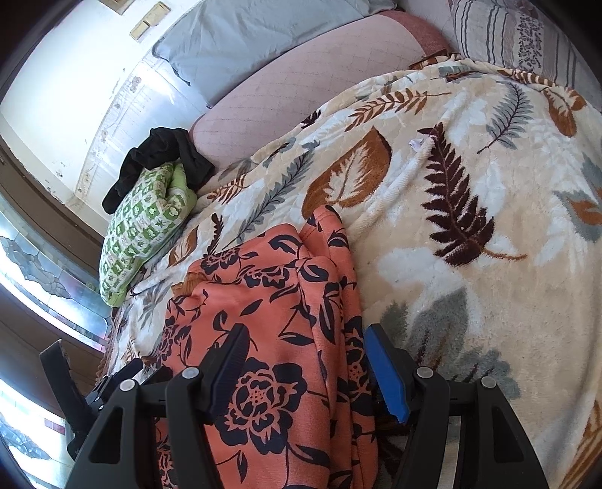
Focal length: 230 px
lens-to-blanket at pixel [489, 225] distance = 13.9 centimetres
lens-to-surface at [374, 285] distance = 17.9 centimetres
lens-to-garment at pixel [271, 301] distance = 17.4 centimetres
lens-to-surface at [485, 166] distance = 16.4 centimetres
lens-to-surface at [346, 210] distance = 25.1 centimetres
